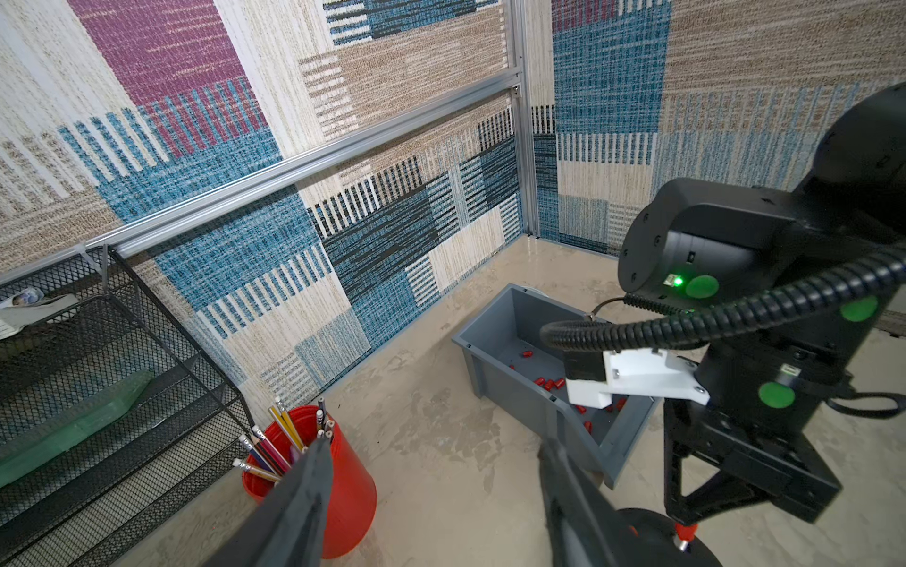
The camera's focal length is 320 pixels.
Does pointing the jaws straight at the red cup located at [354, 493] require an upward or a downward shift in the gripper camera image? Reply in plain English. Should be down.
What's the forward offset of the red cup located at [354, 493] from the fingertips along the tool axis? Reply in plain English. 16.9 centimetres along the approach axis.
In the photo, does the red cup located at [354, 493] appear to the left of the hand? Yes.
